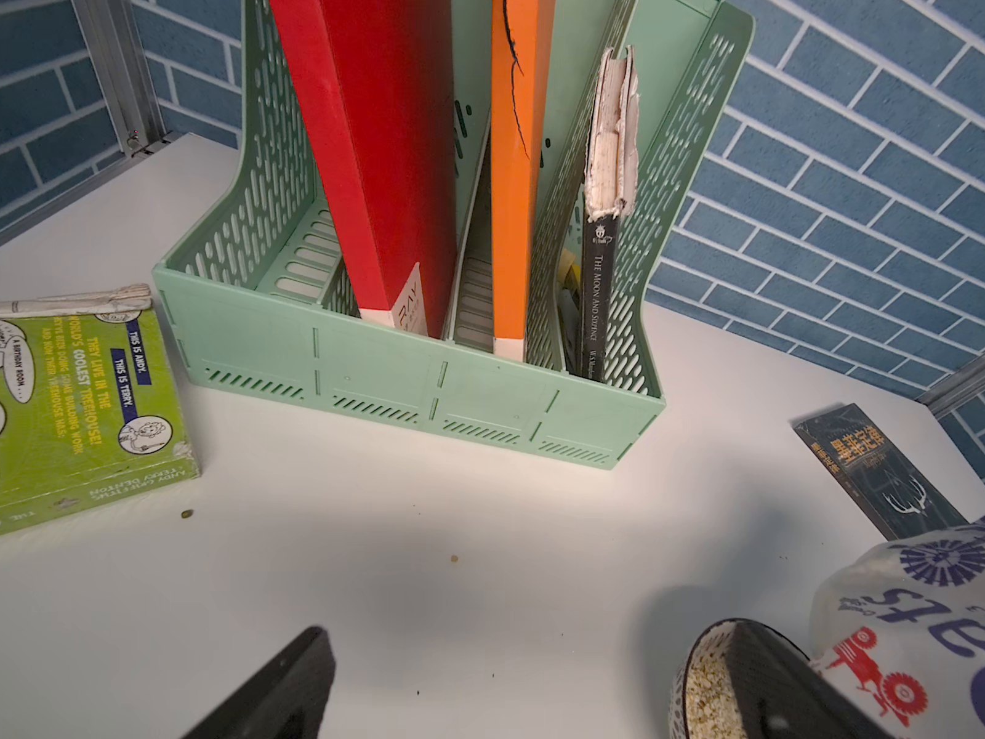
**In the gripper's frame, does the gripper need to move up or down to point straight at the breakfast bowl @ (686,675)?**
Move the gripper down.

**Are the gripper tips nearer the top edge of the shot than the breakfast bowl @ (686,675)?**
Yes.

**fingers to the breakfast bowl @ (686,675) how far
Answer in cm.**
My estimate: 17.5 centimeters.

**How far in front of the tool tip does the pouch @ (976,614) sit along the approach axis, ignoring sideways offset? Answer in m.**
Approximately 0.048 meters.

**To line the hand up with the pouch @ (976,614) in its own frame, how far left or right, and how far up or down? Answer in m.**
Go 0.178 meters to the right and 0.059 meters down.

